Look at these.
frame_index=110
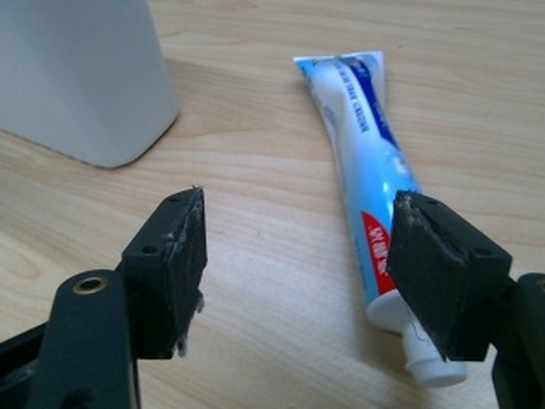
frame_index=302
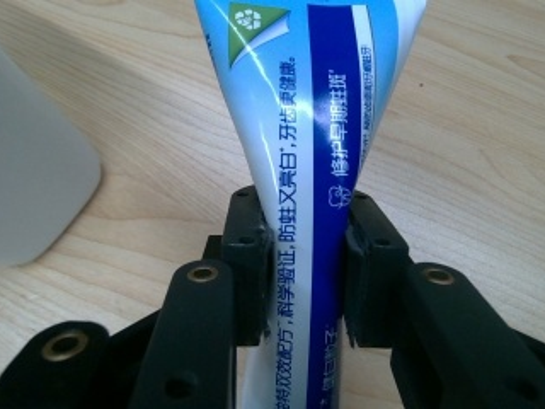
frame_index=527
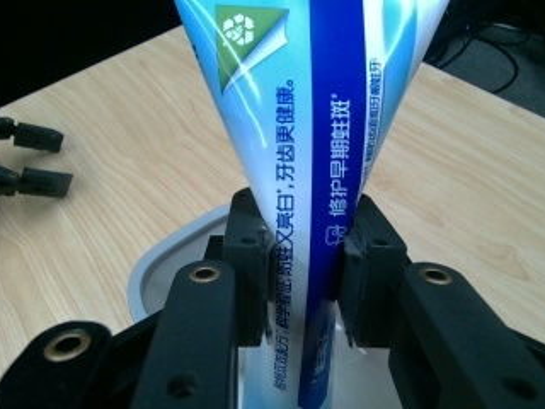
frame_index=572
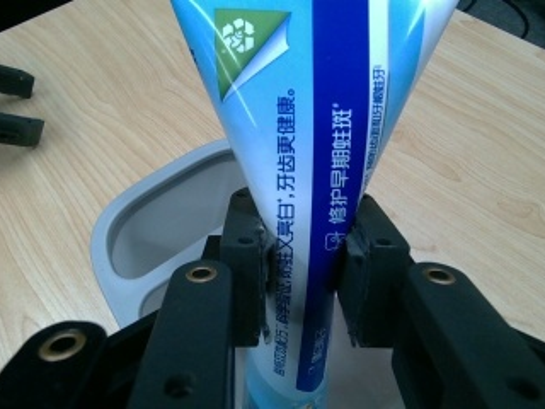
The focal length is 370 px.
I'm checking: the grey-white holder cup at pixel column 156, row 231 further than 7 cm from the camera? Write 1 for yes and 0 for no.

1

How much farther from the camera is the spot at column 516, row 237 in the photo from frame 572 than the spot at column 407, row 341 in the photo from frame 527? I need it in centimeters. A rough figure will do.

17 cm

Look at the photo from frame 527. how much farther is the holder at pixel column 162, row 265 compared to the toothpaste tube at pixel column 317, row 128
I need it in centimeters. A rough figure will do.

10 cm

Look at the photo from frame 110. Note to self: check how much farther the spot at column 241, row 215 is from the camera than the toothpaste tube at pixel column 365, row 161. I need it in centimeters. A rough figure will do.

3 cm

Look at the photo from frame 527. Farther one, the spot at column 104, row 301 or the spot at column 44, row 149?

the spot at column 44, row 149

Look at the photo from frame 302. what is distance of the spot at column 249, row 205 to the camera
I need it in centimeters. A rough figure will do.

9 cm

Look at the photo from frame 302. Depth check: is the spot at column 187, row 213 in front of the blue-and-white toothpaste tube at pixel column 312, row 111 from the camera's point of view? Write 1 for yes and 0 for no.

0

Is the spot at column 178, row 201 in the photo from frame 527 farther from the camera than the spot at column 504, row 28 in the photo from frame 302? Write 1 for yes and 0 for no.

1

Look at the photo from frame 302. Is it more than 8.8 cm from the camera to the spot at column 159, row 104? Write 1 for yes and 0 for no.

1

